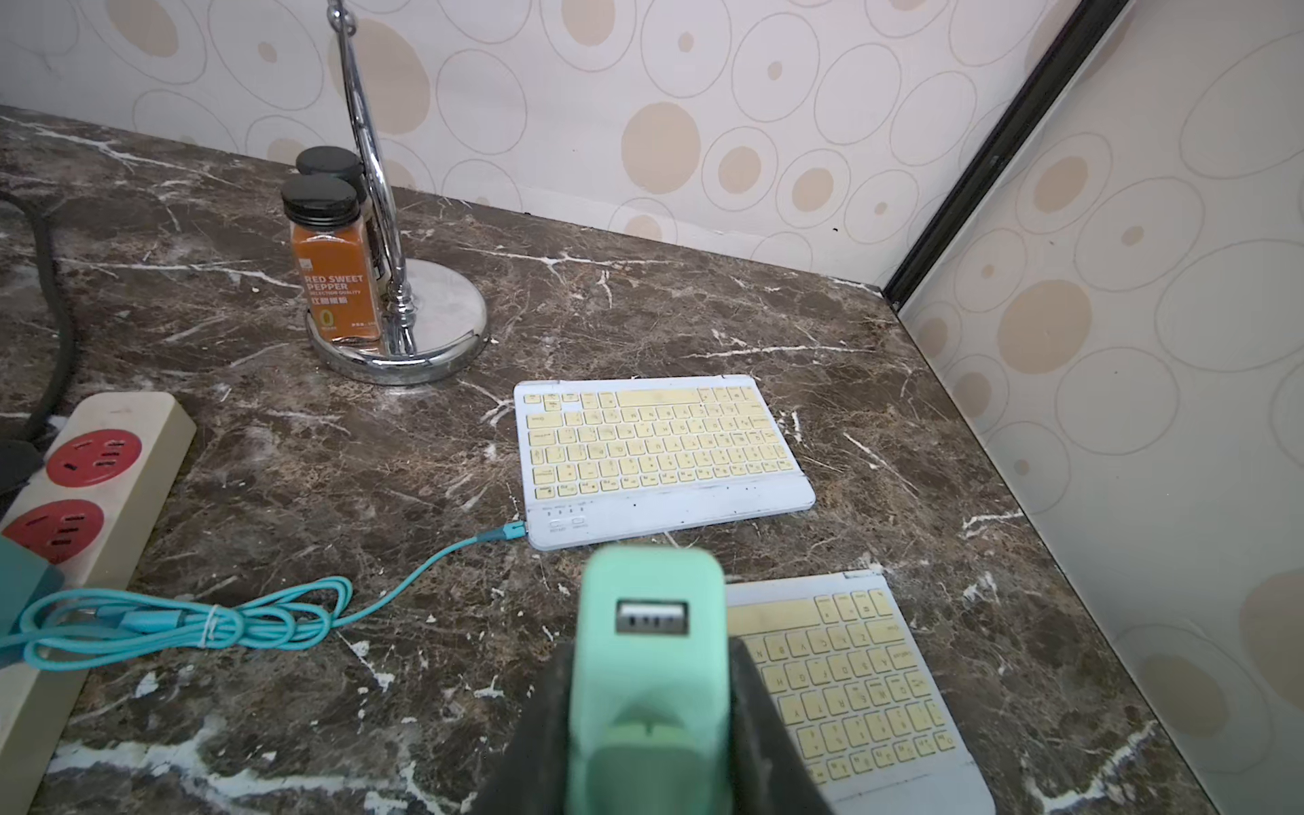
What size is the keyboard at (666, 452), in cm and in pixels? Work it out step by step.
Real span ≈ 24.1 cm
Edges: (521, 467), (784, 440)
Apparent span = √((784 - 521)² + (467 - 440)²) = 264 px
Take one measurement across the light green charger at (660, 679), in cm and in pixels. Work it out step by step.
Real span ≈ 2.6 cm
Edges: (572, 679), (729, 679)
Apparent span = 729 - 572 = 157 px
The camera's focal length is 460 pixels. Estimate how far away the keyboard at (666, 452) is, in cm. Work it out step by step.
Distance = focal length · real span / apparent span = 460 · 24.1 / 264 = 42.0 cm
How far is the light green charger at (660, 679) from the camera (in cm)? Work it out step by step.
Distance = focal length · real span / apparent span = 460 · 2.6 / 157 = 7.6 cm
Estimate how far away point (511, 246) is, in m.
0.543
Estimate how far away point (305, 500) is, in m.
0.300
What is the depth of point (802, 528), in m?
0.383
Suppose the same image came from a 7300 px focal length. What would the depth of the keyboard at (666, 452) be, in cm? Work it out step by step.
Distance = focal length · real span / apparent span = 7300 · 24.1 / 264 = 666.4 cm
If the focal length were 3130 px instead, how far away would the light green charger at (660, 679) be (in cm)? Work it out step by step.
Distance = focal length · real span / apparent span = 3130 · 2.6 / 157 = 51.8 cm
